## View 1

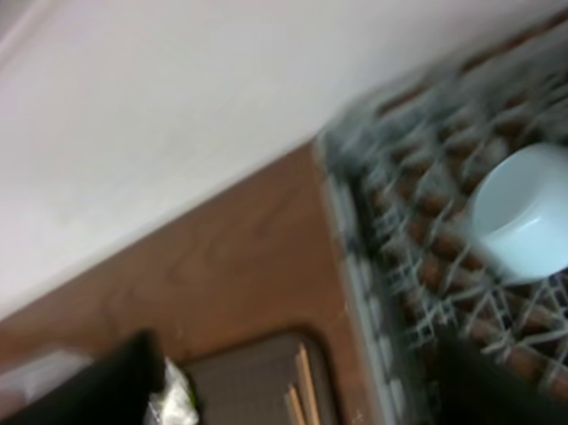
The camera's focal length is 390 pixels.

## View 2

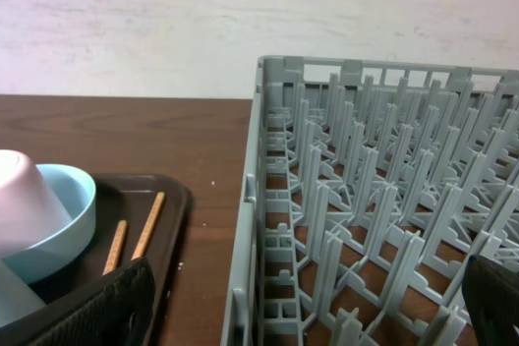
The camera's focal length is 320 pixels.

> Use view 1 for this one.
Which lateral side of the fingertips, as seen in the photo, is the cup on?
right
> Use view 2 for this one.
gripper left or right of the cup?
right
